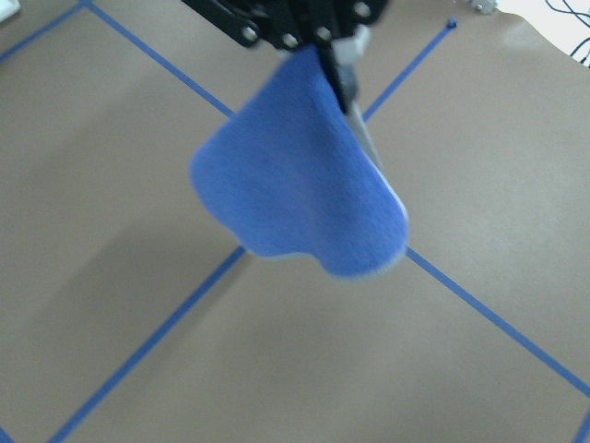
Tell me which of pixel (x=261, y=219) and pixel (x=101, y=349) sits nearer to the lens.
1. pixel (x=101, y=349)
2. pixel (x=261, y=219)
2.
Depth estimate for pixel (x=112, y=290), please.
1. 91.5 centimeters
2. 44.0 centimeters
3. 395.1 centimeters
4. 190.1 centimeters
2.
What depth would a depth sensor at the camera report for pixel (x=477, y=230)?
1. 30.0 centimeters
2. 17.8 centimeters
3. 50.4 centimeters
4. 84.8 centimeters
3.
